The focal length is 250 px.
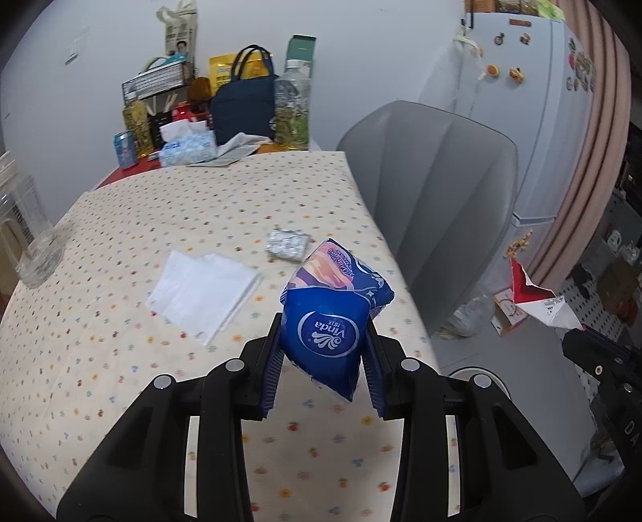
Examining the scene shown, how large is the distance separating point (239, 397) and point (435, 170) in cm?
60.2

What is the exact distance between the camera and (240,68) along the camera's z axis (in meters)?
0.553

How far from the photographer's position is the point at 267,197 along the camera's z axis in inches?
15.04

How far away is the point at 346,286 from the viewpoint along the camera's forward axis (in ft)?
0.388

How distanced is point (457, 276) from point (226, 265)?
43.6cm

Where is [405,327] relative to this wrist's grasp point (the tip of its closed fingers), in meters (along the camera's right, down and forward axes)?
(0.080, 0.031, 0.085)

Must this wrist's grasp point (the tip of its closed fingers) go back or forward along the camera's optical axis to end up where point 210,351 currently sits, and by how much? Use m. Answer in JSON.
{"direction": "forward", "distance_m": 0.056}

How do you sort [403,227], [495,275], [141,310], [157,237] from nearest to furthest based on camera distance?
[141,310], [157,237], [403,227], [495,275]

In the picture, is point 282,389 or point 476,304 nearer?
point 282,389

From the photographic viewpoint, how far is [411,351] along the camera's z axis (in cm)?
19.7

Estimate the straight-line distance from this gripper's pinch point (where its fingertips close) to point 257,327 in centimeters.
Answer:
10.1

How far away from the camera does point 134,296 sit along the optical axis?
0.713ft

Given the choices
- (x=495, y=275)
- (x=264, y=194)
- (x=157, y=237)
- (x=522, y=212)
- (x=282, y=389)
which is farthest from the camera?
(x=495, y=275)

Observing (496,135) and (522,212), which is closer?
(496,135)

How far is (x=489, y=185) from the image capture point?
39.2 cm

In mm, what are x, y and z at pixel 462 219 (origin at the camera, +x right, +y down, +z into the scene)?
(300, -79, 460)

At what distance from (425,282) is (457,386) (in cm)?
53.7

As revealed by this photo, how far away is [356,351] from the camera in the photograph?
0.096 meters

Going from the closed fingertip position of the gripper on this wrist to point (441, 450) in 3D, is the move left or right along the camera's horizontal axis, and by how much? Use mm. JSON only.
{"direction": "right", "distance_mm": 30}

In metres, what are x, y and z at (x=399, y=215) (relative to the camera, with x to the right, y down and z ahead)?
(0.205, -0.111, 0.620)

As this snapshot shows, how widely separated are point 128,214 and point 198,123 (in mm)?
274

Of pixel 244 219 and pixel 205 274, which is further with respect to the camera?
pixel 244 219

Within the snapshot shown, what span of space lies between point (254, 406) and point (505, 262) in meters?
1.202

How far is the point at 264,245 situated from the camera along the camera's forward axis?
0.292m

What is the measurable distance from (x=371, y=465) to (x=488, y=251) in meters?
0.410

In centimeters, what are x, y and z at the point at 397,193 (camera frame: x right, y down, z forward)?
(19.8, -16.5, 60.2)

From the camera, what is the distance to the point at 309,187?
41.4 cm
